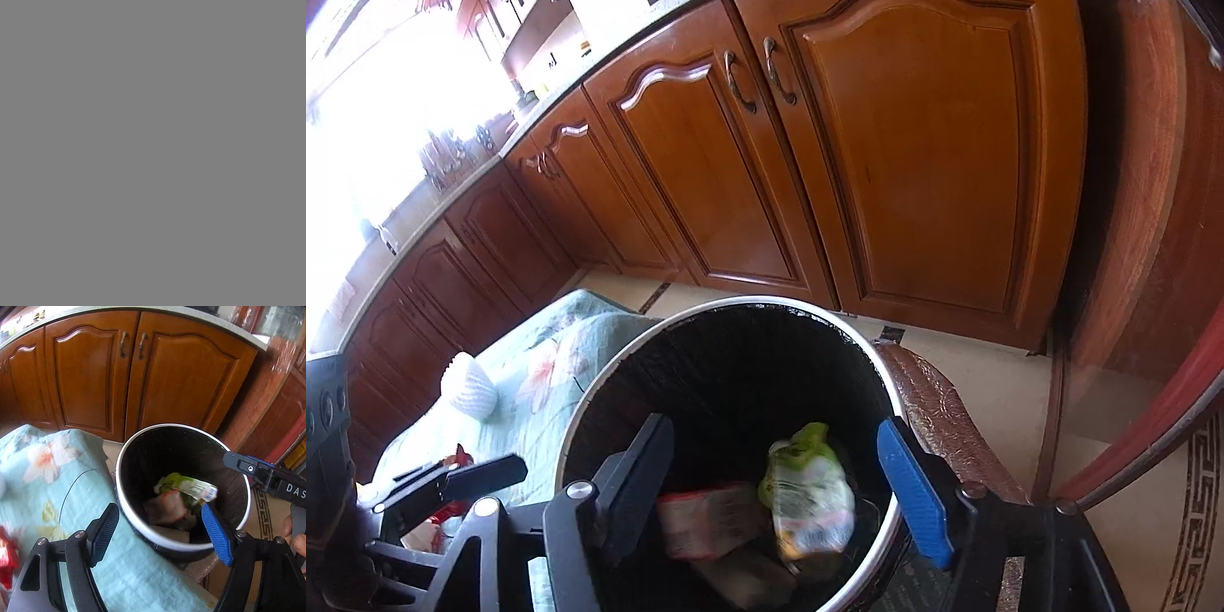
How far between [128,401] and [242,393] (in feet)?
1.708

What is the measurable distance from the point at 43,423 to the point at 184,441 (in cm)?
92.9

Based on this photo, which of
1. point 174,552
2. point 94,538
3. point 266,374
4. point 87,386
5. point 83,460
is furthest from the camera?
point 87,386

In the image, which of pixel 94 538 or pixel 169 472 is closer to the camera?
pixel 94 538

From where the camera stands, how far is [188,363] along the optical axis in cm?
43.5

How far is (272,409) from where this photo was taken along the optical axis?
36.5cm

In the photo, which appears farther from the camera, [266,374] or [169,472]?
[266,374]

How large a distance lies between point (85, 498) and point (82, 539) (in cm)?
9.3

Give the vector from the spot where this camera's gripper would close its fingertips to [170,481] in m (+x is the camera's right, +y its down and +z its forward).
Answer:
(0.027, 0.003, 0.151)

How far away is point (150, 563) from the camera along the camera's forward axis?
0.116 metres

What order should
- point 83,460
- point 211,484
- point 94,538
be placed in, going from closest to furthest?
1. point 94,538
2. point 83,460
3. point 211,484

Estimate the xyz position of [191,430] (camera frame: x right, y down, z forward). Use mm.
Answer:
(63, -47, 232)

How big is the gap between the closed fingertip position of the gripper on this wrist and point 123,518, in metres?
0.047

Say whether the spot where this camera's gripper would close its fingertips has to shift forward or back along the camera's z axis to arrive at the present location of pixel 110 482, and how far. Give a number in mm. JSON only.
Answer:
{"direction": "forward", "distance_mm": 59}

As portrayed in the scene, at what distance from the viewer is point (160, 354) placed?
426 mm

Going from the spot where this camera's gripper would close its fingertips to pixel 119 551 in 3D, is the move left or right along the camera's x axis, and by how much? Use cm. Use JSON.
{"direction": "left", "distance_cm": 4.0}

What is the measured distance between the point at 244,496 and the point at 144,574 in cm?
17.8

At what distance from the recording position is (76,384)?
0.535 metres

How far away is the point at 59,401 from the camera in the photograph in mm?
603

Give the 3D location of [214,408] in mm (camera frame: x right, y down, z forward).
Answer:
(258, -221, 562)

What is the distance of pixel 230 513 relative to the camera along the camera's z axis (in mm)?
200

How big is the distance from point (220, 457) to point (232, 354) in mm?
430

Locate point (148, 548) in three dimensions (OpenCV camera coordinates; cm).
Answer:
(-0.5, 9.0, 12.7)

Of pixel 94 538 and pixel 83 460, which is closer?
pixel 94 538

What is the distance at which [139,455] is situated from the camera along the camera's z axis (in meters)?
0.207

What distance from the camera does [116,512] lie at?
10.4cm

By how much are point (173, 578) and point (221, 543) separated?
0.085 meters
